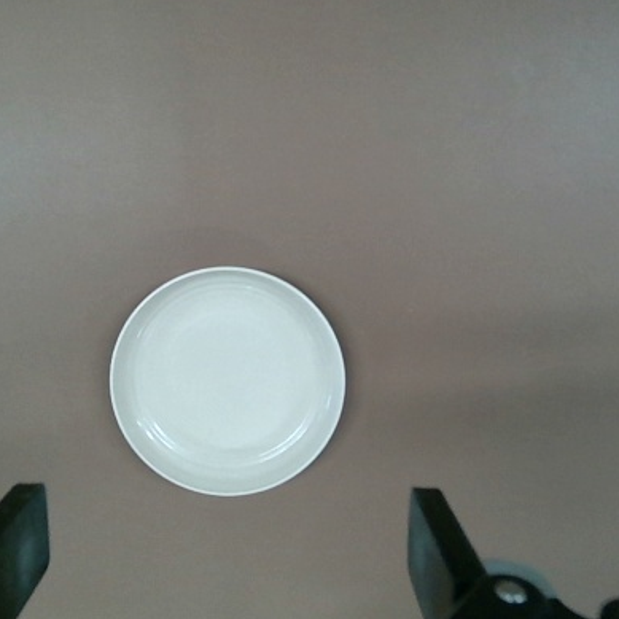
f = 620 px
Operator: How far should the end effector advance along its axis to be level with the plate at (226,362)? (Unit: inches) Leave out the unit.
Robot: 14.6
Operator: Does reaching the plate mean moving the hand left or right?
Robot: left
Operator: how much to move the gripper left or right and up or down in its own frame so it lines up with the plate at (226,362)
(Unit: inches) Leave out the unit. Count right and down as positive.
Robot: (-1.1, 2.2)
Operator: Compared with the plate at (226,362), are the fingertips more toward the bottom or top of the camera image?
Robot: bottom
